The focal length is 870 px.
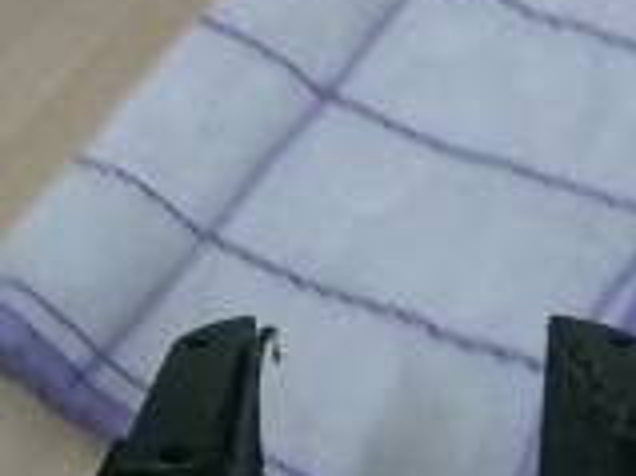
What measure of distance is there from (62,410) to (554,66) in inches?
5.15

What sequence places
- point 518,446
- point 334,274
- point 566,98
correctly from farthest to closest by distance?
point 566,98
point 334,274
point 518,446

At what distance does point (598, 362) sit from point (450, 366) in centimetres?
7.3

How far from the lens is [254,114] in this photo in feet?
0.659

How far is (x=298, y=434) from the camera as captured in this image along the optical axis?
0.156 meters

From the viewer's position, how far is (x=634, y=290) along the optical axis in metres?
0.166

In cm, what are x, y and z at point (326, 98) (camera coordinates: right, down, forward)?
(0.2, -3.1, 20.2)

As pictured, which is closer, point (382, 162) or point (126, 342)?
point (126, 342)

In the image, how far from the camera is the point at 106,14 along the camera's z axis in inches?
8.84

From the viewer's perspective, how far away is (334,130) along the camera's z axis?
0.196m

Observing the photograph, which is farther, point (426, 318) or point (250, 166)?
point (250, 166)

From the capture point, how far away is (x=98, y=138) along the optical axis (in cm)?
20.0

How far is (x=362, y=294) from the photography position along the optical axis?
0.562 ft

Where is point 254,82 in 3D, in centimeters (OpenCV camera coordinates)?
(-1.5, -3.6, 20.6)

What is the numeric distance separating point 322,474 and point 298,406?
1.4 centimetres

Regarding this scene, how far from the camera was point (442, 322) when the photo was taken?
0.166 m

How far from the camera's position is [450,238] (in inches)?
6.97

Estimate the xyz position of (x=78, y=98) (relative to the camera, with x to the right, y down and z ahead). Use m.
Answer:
(-0.056, -0.032, 0.209)

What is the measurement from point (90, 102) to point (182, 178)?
0.112 feet

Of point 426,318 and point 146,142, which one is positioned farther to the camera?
point 146,142

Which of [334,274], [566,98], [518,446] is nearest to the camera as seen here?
[518,446]

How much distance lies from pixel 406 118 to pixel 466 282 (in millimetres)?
45

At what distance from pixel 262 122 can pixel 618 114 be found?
0.258 feet
